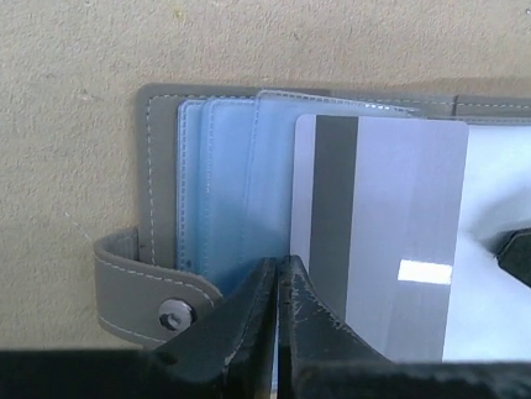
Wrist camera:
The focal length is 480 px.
The silver card at x=393, y=220 closer than 80 mm to the fingertips? Write 1 for yes and 0 for no. Answer: 1
